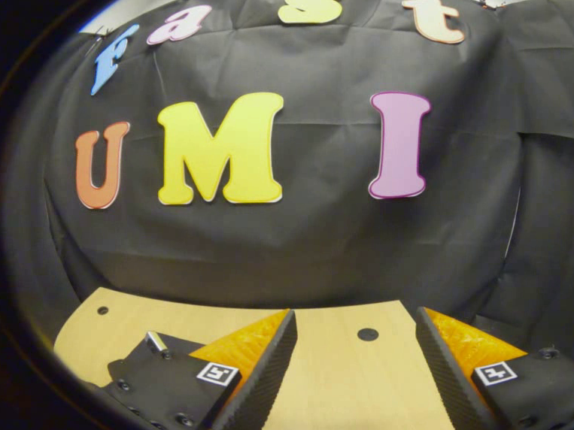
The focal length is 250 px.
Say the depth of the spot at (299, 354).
Roughly 47.7 cm.
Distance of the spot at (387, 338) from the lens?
Roughly 48.5 cm.
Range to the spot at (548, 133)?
Roughly 34.8 cm.
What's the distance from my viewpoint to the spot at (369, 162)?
Roughly 55.3 cm.
